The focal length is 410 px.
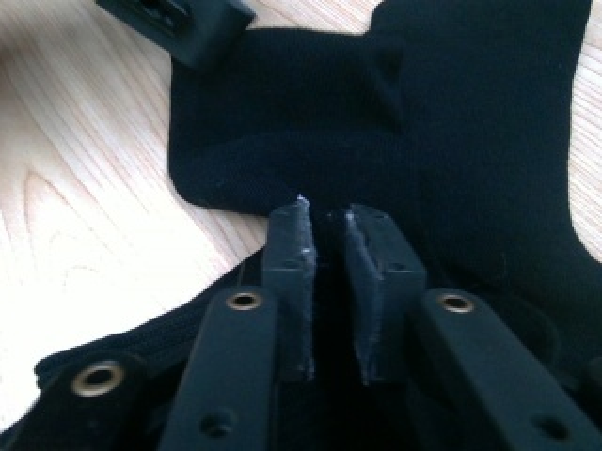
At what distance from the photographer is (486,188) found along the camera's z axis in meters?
0.120

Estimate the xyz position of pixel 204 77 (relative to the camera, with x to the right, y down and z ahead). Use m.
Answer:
(-0.034, -0.051, 0.141)

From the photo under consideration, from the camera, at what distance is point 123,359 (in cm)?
6.2

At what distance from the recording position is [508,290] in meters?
0.101

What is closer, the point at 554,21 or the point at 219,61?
the point at 219,61

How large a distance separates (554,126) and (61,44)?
209 millimetres

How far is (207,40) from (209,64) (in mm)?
10

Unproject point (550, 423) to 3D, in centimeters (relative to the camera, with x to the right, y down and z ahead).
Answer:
(2.9, 2.4, 4.9)

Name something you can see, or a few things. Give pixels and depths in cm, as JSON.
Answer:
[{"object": "sock", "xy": [403, 141], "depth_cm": 13.4}]

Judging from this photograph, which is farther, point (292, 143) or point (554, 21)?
point (554, 21)

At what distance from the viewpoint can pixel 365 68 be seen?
5.40 inches

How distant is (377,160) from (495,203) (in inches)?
1.42

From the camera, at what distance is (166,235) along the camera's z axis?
132mm

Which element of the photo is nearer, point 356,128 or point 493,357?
point 493,357

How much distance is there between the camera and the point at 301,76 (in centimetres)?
13.5

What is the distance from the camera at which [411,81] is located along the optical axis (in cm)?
15.4

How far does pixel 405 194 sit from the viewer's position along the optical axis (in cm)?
12.0
